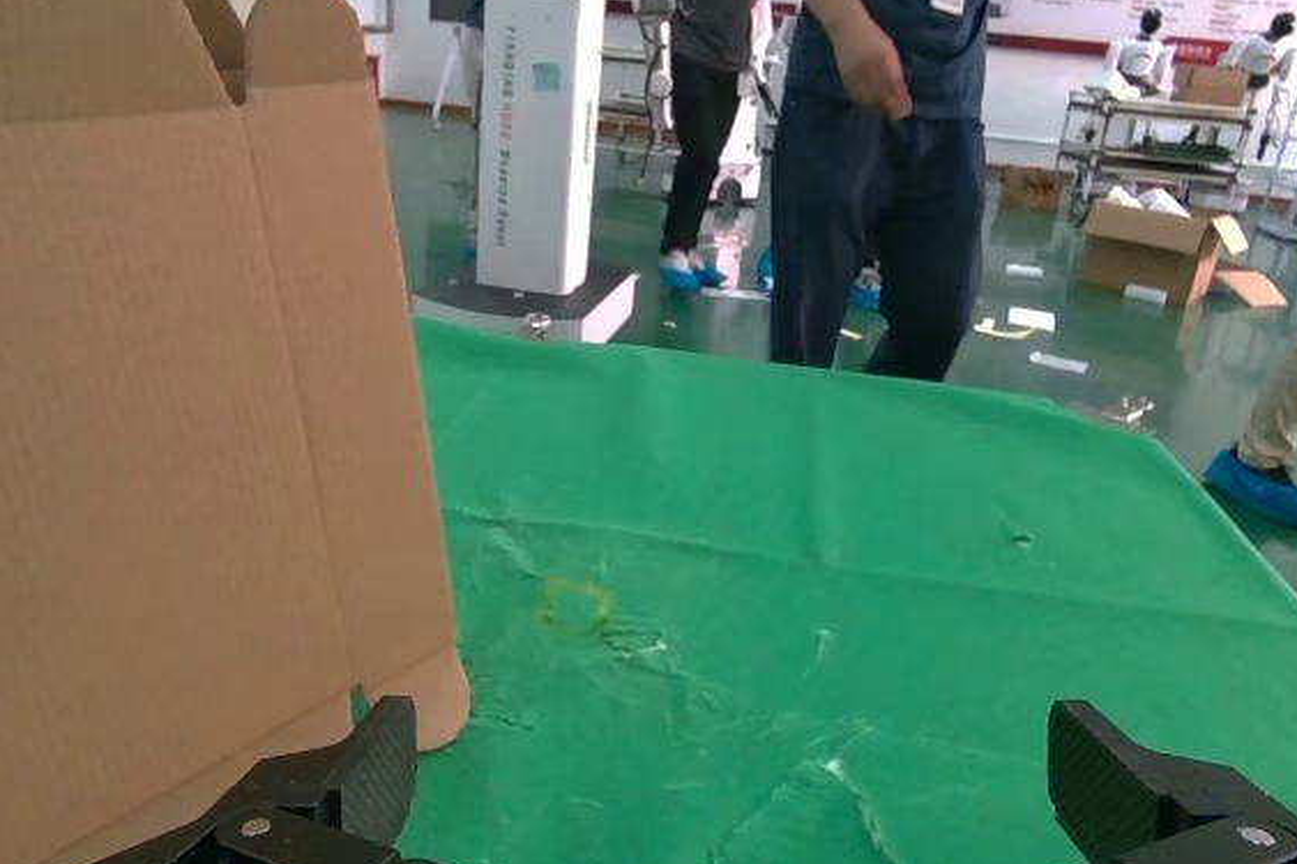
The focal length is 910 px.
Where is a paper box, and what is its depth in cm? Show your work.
Location: (1153, 249)
Edge pixels: (1160, 289), (1168, 216)
Size in the image = sqrt((1168 - 1160)**2 + (289 - 216)**2) = 73 px
True size ~ 31.0 cm
Depth = focal length * true size / size in the image = 910 * 31.0 / 73 = 386.4 cm
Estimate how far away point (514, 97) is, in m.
2.663
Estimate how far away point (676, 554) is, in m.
0.523
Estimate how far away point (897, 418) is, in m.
0.737
